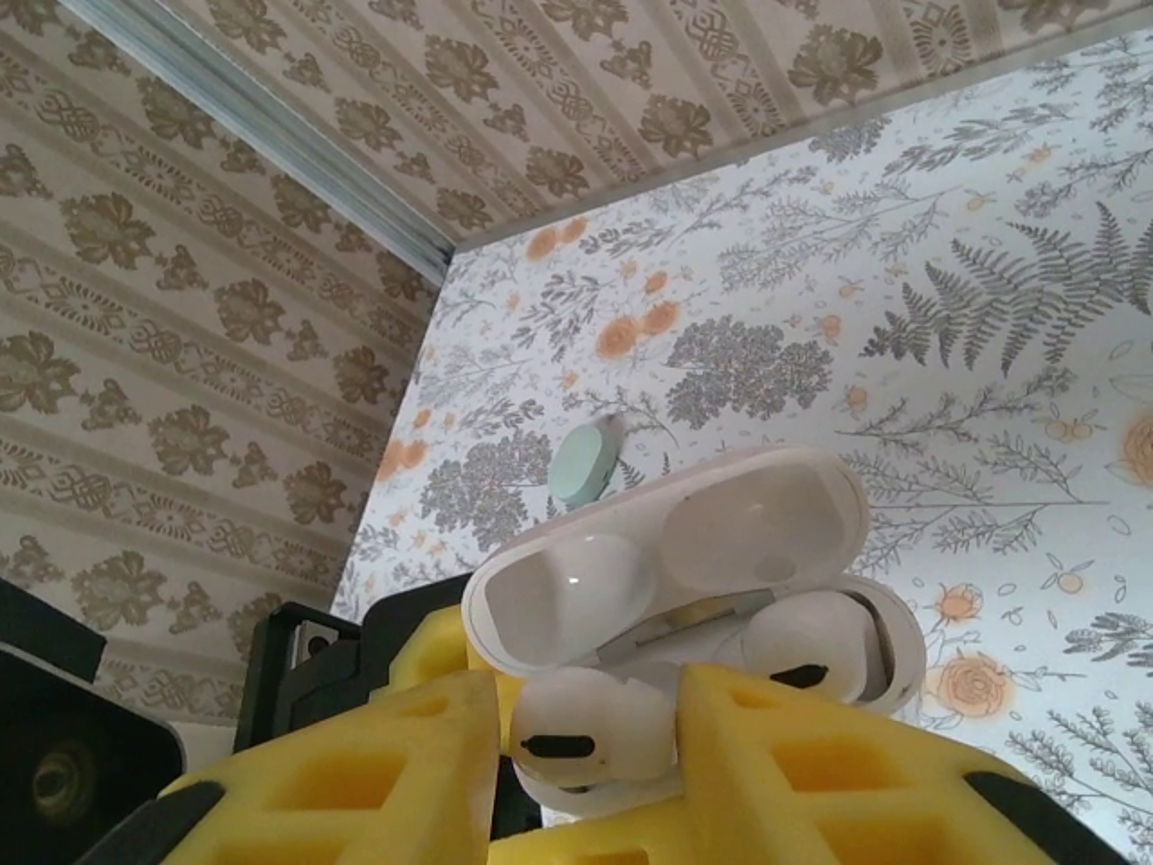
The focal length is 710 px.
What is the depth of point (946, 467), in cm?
37.4
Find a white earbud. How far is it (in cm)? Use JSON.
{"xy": [590, 728], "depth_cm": 9.7}
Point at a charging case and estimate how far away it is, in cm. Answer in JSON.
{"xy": [638, 584], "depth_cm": 9.9}
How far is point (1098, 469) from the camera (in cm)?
33.0
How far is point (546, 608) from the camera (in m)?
0.102
